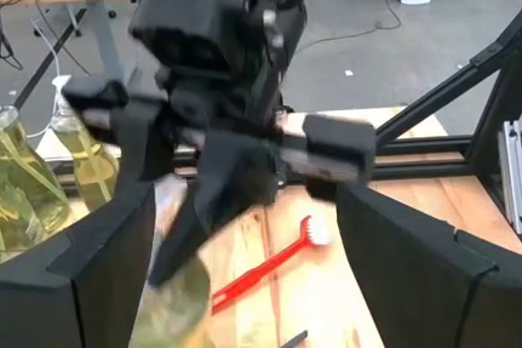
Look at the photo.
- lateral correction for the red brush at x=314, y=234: Right.
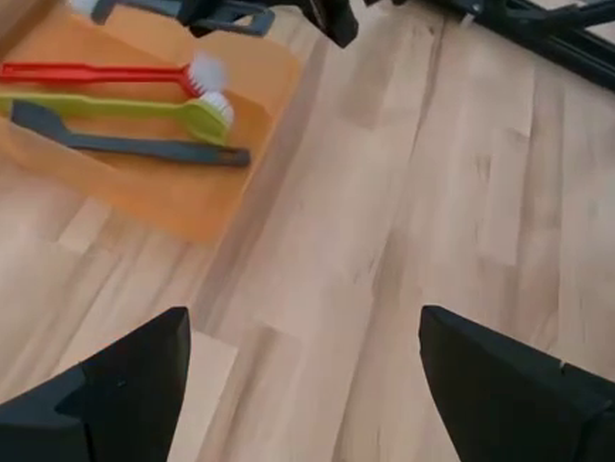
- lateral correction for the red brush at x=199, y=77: Left.
